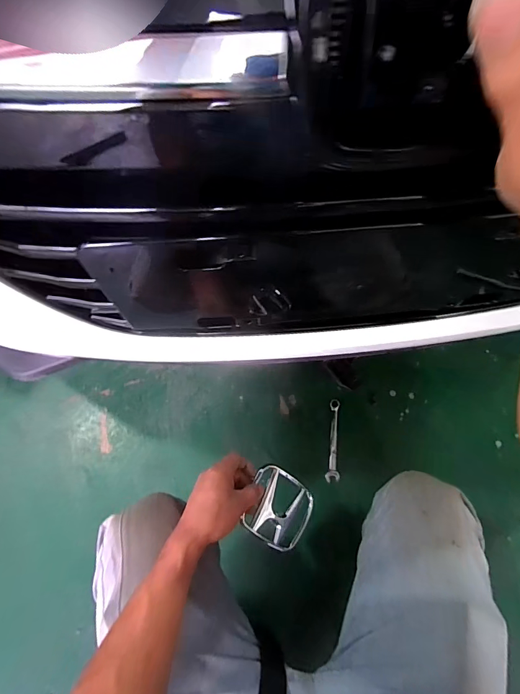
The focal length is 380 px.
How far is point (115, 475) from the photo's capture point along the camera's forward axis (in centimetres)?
83.9

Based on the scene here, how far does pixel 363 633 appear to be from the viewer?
490 mm

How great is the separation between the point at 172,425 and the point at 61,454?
0.843 ft

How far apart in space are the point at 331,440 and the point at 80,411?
0.584 m

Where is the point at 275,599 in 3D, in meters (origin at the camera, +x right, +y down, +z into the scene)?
(0.031, 0.500, 0.752)

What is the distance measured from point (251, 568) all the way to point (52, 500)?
450 millimetres

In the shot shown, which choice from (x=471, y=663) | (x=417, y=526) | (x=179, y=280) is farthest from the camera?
(x=179, y=280)

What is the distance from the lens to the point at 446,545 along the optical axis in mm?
498

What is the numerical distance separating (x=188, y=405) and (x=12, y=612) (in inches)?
20.25

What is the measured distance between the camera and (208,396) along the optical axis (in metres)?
0.898

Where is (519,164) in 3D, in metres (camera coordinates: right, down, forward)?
(0.099, -0.070, 0.146)

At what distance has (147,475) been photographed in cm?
83.1

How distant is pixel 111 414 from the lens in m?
0.893

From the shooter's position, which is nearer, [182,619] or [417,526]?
[182,619]

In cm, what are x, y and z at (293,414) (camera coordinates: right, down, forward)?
(7.6, 15.6, 87.4)

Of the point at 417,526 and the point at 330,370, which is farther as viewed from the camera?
the point at 330,370

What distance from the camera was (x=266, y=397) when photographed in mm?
889

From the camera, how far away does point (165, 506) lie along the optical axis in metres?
0.523

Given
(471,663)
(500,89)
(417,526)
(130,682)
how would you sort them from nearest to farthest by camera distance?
1. (500,89)
2. (130,682)
3. (471,663)
4. (417,526)

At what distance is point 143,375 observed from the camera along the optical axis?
0.922 m

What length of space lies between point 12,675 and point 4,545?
22.4 centimetres

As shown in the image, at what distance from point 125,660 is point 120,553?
12.9 centimetres

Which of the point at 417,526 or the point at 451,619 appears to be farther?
the point at 417,526
